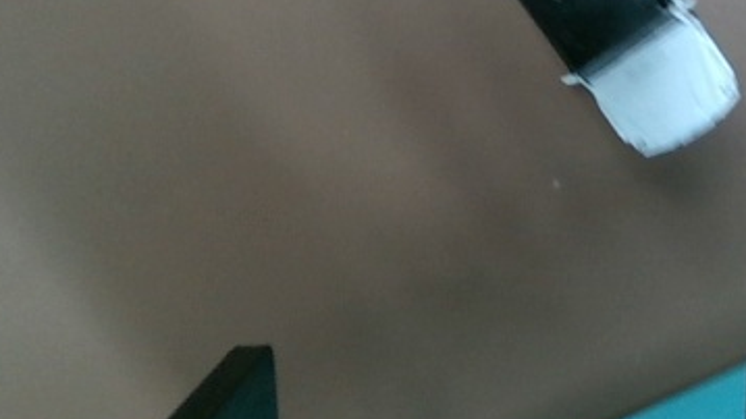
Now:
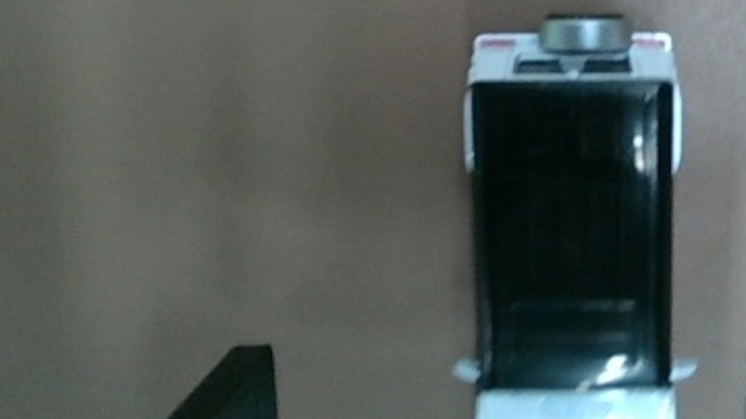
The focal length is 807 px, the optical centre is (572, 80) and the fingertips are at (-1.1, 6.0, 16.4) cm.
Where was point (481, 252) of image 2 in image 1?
[523, 1]
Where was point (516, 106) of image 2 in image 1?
out of view
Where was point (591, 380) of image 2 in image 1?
[636, 37]
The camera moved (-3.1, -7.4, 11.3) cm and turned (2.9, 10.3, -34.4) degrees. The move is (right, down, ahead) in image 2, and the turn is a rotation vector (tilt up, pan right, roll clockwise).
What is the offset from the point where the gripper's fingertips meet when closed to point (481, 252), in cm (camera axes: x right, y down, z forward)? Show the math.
Same point in image 1: (523, 1)
Lens distortion: small
Without the rotation = (523, 1) rotated by (-2.9, -10.3, 34.4) degrees = (426, -18)
Shift in y = -18 − 252 = -270 px
Pixels from centre = -18 − 80 = -98 px
Depth = (focal length × move down − pixels from centre × move ahead) ÷ shift = (807 × (-7.4) − (-98) × 11.3) ÷ (-270) = (-5971.8 − (-1107.4)) ÷ (-270) = -4864.4 ÷ (-270) = 18.0 cm
Right of the camera = (x − centre x) × depth ÷ focal length = (481 − 572) × 18.0 ÷ 807 = -2.0 cm
Down from the camera = (y − centre y) × depth ÷ focal length = (252 − 80) × 18.0 ÷ 807 = 3.8 cm
From the fingertips = (right, down, depth) − fingertips = (-2.0, 3.8, 18.0) − (-1.1, 6.0, 16.4) = (-0.9, -2.2, 1.6) cm
Would closing now pinch that exact spot? no
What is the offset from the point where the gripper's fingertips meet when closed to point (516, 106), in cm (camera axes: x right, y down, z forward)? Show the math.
Same point in image 1: out of view, so can't triangulate
Estimated depth ≈ 16.8 cm
Right of the camera = (x − centre x) × depth ÷ focal length = (516 − 572) × 16.8 ÷ 807 = -1.2 cm
Down from the camera = (y − centre y) × depth ÷ focal length = (106 − 80) × 16.8 ÷ 807 = 0.5 cm
From the fingertips = (right, down, depth) − fingertips = (-1.2, 0.5, 16.8) − (-1.1, 6.0, 16.4) = (-0.1, -5.5, 0.4) cm
Would closing now pinch that exact spot? no
